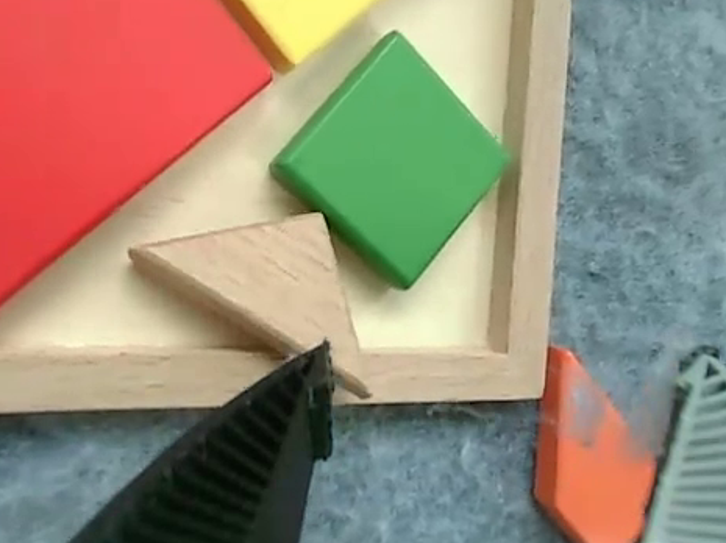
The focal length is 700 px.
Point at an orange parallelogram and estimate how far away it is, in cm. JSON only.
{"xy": [587, 468], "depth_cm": 15.6}
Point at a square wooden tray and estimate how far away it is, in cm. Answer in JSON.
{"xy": [534, 124], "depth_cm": 14.8}
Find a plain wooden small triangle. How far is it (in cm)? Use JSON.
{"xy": [263, 281], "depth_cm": 12.6}
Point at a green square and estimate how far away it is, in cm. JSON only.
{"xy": [394, 155], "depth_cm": 13.5}
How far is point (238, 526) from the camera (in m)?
0.088
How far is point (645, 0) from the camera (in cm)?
16.7
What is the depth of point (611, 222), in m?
0.166
